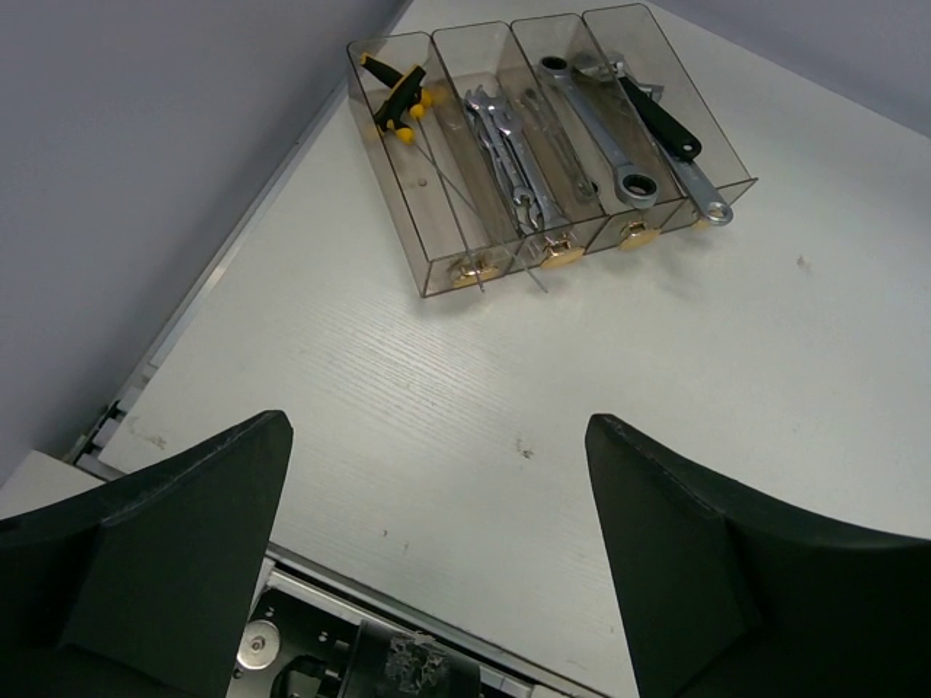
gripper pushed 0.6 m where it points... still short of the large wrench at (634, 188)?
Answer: No.
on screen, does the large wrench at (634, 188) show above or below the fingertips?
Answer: Above.
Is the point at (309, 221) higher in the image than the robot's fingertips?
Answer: Yes.
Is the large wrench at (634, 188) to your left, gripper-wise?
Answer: No.
